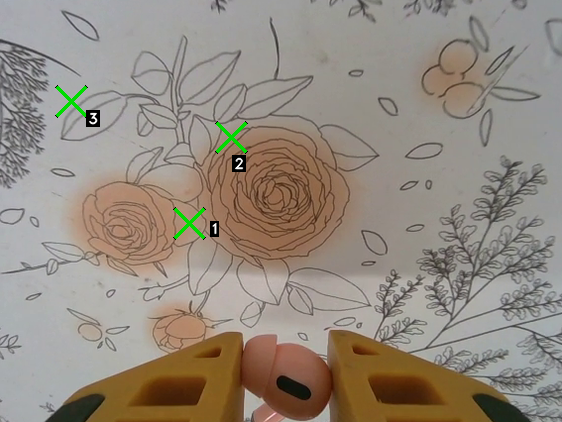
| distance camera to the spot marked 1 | 10.8 centimetres |
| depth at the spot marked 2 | 9.7 centimetres |
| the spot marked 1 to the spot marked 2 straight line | 2.7 centimetres |
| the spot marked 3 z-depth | 9.5 centimetres |
